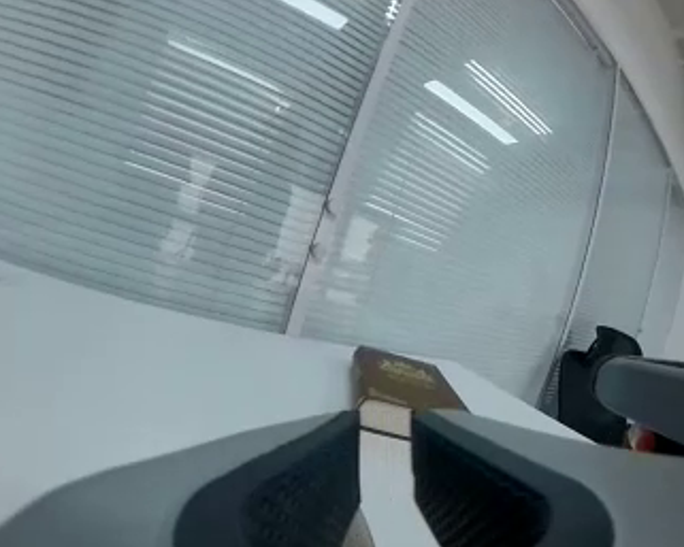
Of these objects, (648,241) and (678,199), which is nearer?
(648,241)

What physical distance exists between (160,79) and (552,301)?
138.0 centimetres

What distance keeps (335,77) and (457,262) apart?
57.4 cm

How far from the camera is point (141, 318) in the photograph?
1.610 feet

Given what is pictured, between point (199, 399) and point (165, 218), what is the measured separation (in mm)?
368

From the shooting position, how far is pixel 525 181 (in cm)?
92.0

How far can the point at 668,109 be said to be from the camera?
1400 mm

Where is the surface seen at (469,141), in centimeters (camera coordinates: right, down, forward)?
(35.0, -37.1, 80.7)

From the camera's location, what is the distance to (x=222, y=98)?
22.34 inches

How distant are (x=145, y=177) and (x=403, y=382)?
0.570 meters

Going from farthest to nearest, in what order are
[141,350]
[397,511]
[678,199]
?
[678,199]
[141,350]
[397,511]

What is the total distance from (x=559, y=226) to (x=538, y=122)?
1.307ft

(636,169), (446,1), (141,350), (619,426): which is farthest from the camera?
(636,169)

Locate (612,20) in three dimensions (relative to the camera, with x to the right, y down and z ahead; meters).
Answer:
(1.307, -1.273, 0.987)

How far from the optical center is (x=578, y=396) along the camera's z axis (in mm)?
1026

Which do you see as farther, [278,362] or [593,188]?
[593,188]

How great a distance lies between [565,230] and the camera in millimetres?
1052

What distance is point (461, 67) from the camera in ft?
2.483

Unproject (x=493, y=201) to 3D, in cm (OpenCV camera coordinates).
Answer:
(44.8, -21.6, 87.6)

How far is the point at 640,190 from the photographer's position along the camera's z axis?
4.326 feet

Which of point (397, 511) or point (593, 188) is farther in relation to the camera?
point (593, 188)

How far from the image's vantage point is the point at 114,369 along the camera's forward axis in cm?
33.8

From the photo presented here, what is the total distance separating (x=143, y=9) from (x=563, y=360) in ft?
5.353
